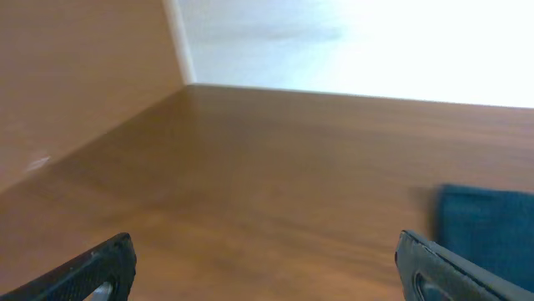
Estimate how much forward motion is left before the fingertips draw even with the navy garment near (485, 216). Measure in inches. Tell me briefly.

Around 6.2 inches forward.

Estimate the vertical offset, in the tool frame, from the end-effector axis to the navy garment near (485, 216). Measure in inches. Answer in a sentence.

Shift 4.7 inches down.

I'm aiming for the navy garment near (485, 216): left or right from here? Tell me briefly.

Confirmed: right.

